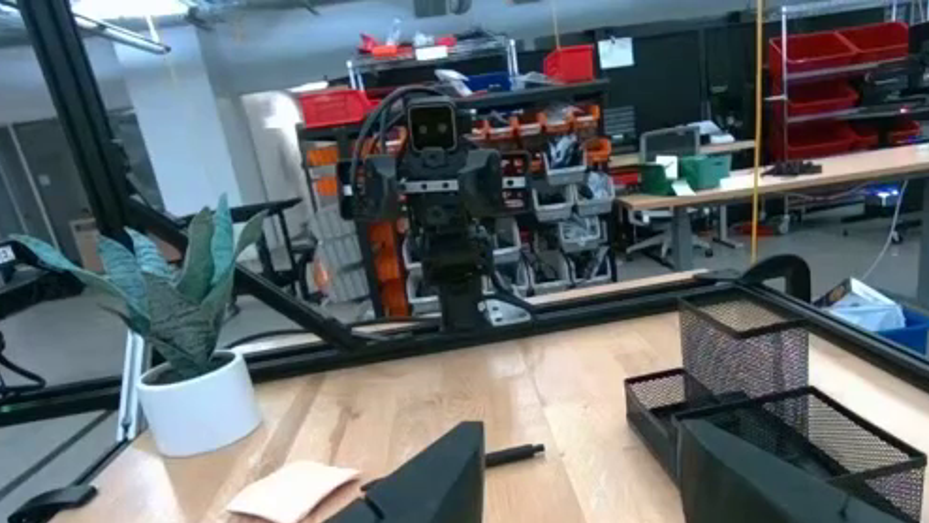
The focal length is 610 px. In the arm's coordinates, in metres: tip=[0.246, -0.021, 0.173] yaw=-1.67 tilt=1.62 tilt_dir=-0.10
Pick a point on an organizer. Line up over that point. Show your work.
Organizer: at (771, 403)
Going straight down, the gripper lands: below the image
Offset right in the image ≈ 0.141 m
Offset up in the image ≈ 0.282 m
Image right, in the arm's axes = (cos(yaw), sin(yaw)) = (cos(-1.67), sin(-1.67)) = (-0.099, -0.995)
Image up, in the arm's axes = (-sin(yaw), cos(yaw)) = (0.995, -0.099)
Move = offset right × image right + offset up × image up = 0.141 × (-0.099, -0.995) + 0.282 × (0.995, -0.099) = (0.267, -0.168) m
New position = tip + move = (0.246, -0.021) + (0.267, -0.168) = (0.513, -0.189) m
Distance to move = √(0.267² + (-0.168)²) = 0.315 m
Lined up already (within 0.02 m)? 0.315 ≥ 0.02, so no
